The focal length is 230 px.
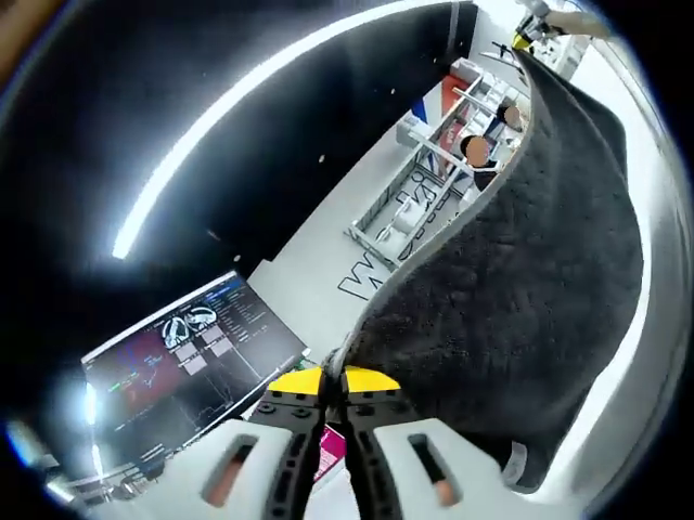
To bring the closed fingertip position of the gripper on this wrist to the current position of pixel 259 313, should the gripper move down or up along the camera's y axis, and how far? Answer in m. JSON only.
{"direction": "down", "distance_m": 0.087}

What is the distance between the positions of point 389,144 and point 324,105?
1015mm

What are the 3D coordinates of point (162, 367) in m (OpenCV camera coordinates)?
(-0.394, 0.234, 0.351)

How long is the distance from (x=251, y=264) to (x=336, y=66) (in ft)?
8.745

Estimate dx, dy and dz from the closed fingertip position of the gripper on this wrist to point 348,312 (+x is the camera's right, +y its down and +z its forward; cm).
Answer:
(10.1, 49.8, 234.0)

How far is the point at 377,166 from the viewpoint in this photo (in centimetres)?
265.1

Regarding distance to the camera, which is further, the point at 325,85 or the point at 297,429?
the point at 325,85

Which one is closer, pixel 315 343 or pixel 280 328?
pixel 280 328

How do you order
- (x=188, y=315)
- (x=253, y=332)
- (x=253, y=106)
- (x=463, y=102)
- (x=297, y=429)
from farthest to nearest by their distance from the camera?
(x=463, y=102), (x=253, y=106), (x=253, y=332), (x=188, y=315), (x=297, y=429)

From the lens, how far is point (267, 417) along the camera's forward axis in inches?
2.47

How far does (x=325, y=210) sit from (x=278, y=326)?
2271mm

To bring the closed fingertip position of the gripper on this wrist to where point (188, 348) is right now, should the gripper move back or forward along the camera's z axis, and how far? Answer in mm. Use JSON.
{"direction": "forward", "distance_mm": 293}

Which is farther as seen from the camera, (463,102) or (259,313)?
(463,102)

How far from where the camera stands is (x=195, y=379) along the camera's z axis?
1.267 ft

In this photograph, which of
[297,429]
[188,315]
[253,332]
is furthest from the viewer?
[253,332]

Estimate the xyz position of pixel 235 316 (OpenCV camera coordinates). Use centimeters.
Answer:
(-26.7, 14.0, 53.6)

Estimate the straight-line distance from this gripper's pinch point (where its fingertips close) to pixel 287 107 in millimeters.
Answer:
2390

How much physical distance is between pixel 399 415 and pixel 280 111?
7.893 ft

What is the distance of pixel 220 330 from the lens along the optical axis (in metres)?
0.491

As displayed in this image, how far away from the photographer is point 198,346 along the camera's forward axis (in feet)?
1.434

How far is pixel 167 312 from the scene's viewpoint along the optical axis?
0.432 m

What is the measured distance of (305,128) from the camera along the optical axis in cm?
216.2

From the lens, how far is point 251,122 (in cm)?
170.3

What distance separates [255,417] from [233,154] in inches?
88.50

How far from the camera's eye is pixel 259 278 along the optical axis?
278.3 cm

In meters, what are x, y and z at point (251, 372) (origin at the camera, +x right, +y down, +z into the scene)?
(-0.211, 0.261, 0.470)
